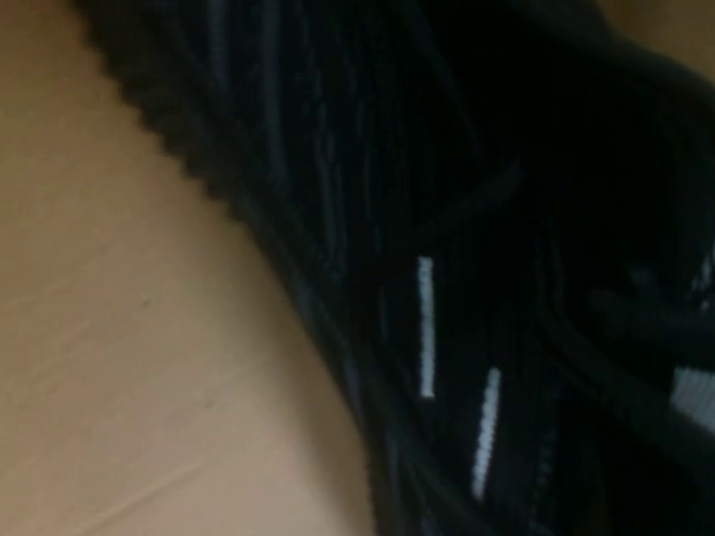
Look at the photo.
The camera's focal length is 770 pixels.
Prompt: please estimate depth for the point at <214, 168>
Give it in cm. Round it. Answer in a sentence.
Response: It's roughly 19 centimetres from the lens.

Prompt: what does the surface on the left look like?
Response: it's a plain tan surface that looks a bit like cardboard, with a few small marks on it.

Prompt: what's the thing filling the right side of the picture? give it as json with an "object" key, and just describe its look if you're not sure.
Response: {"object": "something dark, mostly black, with a few short pale stripes"}

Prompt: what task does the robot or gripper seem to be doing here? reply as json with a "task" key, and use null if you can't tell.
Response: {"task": null}

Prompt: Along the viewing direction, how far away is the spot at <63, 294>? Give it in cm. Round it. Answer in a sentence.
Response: It's roughly 20 centimetres from the lens.

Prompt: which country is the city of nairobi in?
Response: kenya

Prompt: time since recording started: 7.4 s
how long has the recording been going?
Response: it's been going for 7.4 seconds.

